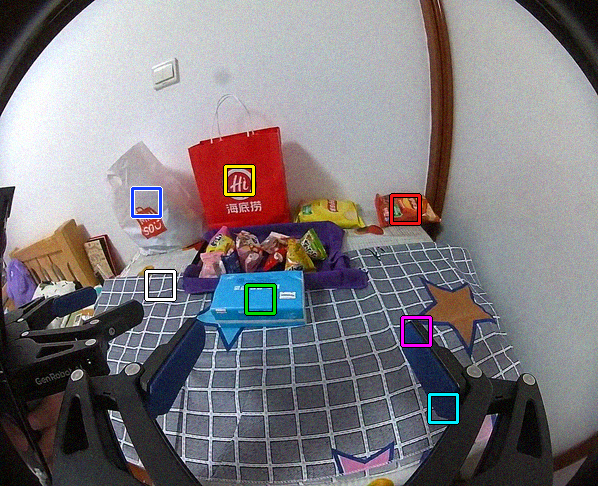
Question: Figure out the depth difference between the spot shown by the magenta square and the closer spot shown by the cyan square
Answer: 34 millimetres

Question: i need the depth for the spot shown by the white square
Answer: 471 millimetres

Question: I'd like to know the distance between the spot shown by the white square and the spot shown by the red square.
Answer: 689 millimetres

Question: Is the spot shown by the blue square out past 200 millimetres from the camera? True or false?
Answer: true

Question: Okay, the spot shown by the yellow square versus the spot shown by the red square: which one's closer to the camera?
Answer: the spot shown by the yellow square

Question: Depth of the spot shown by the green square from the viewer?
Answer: 360 millimetres

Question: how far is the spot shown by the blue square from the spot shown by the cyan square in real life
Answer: 649 millimetres

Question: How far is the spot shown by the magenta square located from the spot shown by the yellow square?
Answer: 530 millimetres

